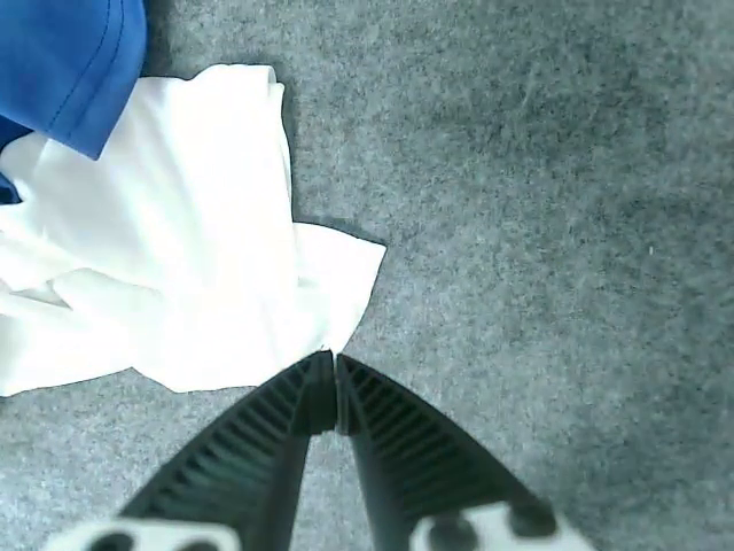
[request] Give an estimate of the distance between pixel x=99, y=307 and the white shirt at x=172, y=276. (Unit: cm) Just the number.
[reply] 2.8
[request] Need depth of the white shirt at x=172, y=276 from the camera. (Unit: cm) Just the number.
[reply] 20.5
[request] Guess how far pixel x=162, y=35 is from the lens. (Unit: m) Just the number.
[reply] 0.215
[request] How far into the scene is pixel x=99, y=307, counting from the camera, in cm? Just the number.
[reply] 19.2
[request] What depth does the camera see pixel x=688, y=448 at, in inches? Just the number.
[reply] 9.2
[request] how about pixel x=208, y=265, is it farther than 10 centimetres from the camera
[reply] yes
